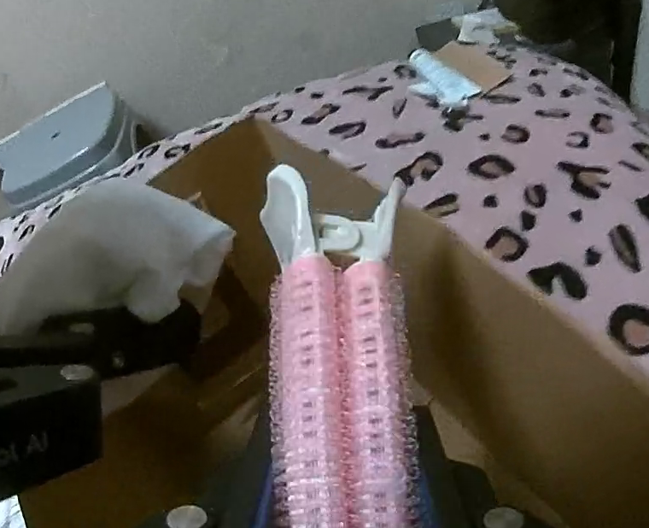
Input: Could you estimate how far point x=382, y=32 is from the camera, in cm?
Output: Around 116.1 cm.
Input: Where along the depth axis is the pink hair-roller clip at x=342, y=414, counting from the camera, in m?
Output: That's 0.095 m.
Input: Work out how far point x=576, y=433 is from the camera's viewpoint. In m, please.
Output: Point x=576, y=433 sits about 0.144 m away.
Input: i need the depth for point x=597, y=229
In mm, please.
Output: Roughly 335 mm from the viewpoint.
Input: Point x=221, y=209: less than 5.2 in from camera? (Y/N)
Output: N.
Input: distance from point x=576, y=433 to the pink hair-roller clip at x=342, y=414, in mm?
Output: About 92 mm, straight-line.
